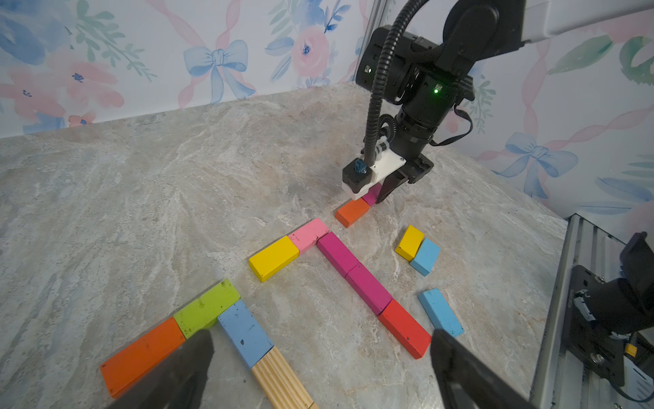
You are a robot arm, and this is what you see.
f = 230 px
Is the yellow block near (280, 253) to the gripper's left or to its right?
Left.
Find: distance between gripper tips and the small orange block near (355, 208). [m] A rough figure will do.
About 0.30m.
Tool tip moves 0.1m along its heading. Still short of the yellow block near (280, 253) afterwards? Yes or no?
Yes.
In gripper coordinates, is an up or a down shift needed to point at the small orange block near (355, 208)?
Down.
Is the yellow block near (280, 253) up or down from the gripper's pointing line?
Down.
